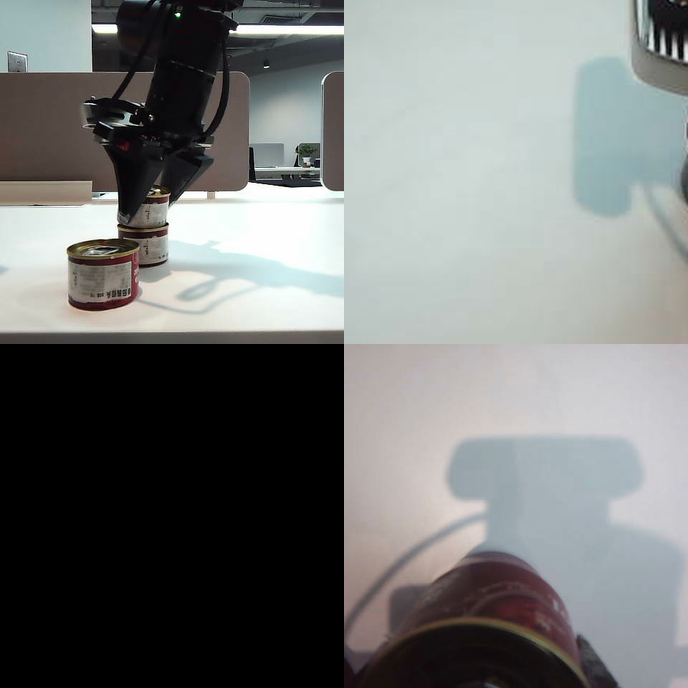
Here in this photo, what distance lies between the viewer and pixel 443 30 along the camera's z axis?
1.241ft

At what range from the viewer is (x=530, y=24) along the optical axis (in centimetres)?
37.6

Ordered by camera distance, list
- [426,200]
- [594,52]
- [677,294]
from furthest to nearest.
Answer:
[594,52], [426,200], [677,294]

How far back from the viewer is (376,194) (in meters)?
0.34

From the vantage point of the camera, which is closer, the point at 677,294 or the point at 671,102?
the point at 677,294

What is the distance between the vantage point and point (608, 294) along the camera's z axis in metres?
0.32

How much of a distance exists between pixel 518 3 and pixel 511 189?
10.8 centimetres

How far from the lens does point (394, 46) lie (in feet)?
1.24

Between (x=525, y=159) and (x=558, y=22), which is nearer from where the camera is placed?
(x=525, y=159)

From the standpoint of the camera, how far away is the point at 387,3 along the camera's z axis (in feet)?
1.27

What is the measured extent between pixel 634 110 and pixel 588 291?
0.306 ft

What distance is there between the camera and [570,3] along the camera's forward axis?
0.38m

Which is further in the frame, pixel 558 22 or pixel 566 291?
pixel 558 22

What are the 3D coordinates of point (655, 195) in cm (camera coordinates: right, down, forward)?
(6.4, 1.1, 33.3)

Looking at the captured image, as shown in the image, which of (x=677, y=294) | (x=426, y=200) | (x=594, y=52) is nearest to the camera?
(x=677, y=294)

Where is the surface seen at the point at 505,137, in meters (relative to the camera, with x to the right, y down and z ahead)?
(-0.005, -0.017, 0.351)

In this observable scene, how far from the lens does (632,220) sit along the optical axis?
0.33 metres

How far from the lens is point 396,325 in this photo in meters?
0.32

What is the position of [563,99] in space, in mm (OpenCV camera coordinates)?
(24, -36, 357)

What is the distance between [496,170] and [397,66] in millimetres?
81

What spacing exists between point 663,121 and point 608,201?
0.05m

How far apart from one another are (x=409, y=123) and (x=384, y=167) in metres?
0.03

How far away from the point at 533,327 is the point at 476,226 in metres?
0.05
